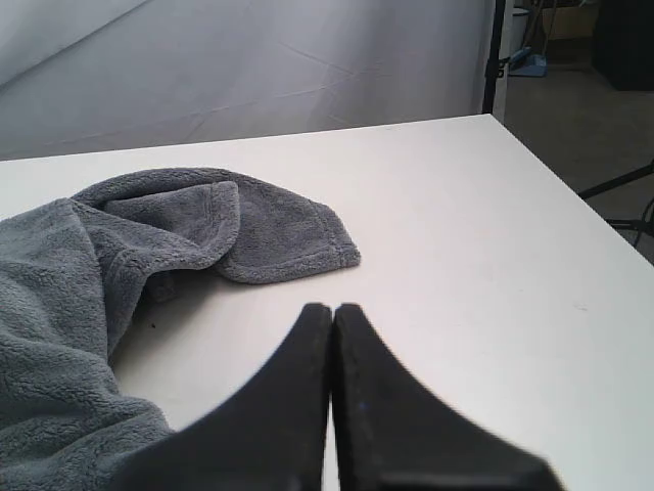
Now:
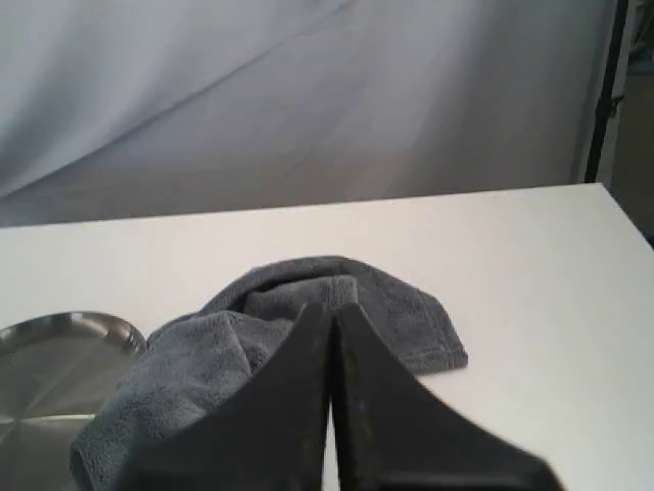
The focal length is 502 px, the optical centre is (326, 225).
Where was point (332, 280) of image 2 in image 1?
[210, 186]
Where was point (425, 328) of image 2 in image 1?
[315, 232]
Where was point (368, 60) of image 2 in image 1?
[263, 17]
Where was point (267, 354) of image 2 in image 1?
[121, 241]
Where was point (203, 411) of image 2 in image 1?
[23, 289]
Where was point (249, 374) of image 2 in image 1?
[94, 259]
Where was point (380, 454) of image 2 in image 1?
on the gripper
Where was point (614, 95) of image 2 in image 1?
[501, 57]
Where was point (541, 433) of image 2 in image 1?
[435, 315]
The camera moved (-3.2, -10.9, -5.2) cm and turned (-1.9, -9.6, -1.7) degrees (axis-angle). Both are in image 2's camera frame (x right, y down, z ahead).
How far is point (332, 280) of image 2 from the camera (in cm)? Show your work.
Same point in image 1: (210, 186)
Lens distortion: small
Corrected for the turn = (210, 186) rotated by (1.9, 9.6, 1.7) degrees = (297, 168)
Shift in y = 168 - 280 = -112 px
Pixels from centre = 168 - 225 = -57 px
Depth = (focal length * move down - pixels from centre * move ahead) / shift = (502 * (-10.9) - (-57) * (-5.2)) / (-112) = (-5471.8 - 296.4) / (-112) = -5768.2 / (-112) = 51.5 cm
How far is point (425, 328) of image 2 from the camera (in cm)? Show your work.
Same point in image 1: (315, 232)
Lens distortion: small
Corrected for the turn = (315, 232) rotated by (1.9, 9.6, 1.7) degrees = (400, 216)
Shift in y = 216 - 328 = -112 px
Pixels from centre = 216 - 225 = -9 px
Depth = (focal length * move down - pixels from centre * move ahead) / shift = (502 * (-10.9) - (-9) * (-5.2)) / (-112) = (-5471.8 - 46.8) / (-112) = -5518.6 / (-112) = 49.3 cm
